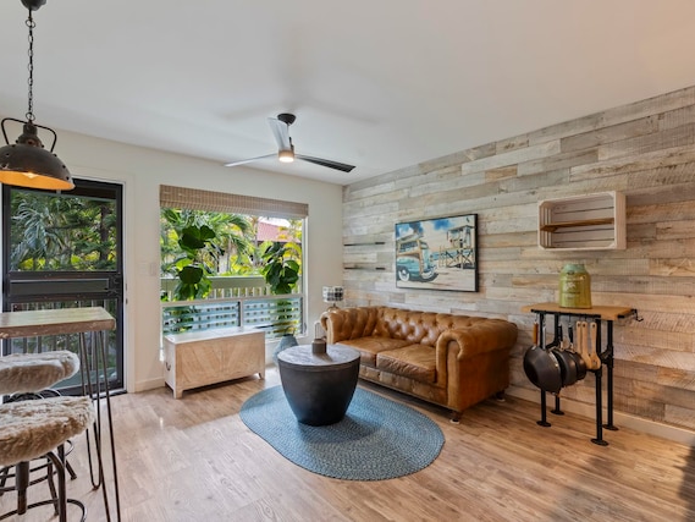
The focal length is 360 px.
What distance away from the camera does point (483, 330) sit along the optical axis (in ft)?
10.2

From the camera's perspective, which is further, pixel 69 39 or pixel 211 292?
pixel 211 292

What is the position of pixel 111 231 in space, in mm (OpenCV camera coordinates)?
(-2455, -304, 3674)

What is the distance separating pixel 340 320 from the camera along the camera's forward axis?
4128 mm

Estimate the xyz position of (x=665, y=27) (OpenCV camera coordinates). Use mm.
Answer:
(1715, -1262, 1971)

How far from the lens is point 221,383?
3895 millimetres

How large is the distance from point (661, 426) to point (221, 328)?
13.9 ft

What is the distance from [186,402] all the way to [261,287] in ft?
5.92

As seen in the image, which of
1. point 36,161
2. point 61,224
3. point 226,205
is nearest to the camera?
point 36,161

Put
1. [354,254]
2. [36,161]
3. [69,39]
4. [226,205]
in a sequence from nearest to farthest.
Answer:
[36,161]
[69,39]
[226,205]
[354,254]

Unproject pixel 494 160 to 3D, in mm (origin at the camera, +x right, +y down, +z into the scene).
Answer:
(1491, -1021, 3683)

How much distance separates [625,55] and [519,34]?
767 mm

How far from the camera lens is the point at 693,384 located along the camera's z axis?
2.59m

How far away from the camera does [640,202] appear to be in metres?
2.84

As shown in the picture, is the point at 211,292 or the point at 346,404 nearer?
the point at 346,404

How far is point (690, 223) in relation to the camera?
2.62 m

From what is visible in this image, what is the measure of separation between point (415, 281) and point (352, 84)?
2.53 m

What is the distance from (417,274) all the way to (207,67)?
306 cm

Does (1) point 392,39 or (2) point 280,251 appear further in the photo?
(2) point 280,251

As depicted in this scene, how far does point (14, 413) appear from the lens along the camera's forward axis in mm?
1344

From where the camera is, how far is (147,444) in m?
2.59

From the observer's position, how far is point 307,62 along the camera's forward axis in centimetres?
224

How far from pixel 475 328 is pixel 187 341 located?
2.76m
